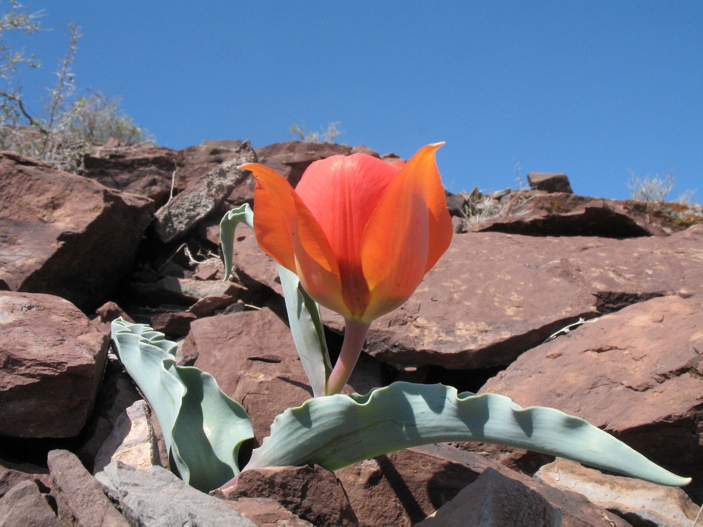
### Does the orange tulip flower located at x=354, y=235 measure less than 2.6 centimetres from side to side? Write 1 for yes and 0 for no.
0

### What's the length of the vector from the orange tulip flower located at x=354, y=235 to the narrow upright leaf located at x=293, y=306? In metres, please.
It comes to 0.061 metres.

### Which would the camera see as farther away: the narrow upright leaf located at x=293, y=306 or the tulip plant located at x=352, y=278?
the narrow upright leaf

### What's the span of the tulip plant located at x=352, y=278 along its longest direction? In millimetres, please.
Roughly 183 millimetres.

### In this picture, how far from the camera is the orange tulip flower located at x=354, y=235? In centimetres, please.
Approximately 20.7 centimetres.

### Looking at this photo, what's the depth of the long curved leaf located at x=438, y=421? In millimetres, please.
Close to 207 millimetres.

